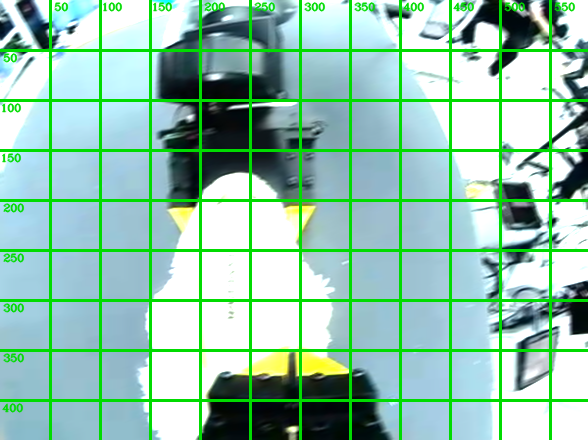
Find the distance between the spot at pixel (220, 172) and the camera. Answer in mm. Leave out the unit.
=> 258
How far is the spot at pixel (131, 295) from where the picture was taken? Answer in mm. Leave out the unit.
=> 211
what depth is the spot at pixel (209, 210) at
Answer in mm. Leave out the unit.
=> 195
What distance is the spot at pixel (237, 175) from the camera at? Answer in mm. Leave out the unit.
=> 209
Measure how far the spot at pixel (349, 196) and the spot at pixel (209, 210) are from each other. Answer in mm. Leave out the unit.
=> 131
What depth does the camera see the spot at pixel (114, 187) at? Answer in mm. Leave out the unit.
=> 248
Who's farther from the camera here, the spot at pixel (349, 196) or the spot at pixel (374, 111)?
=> spot at pixel (374, 111)
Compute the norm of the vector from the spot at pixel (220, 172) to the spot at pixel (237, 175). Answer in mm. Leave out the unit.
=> 57
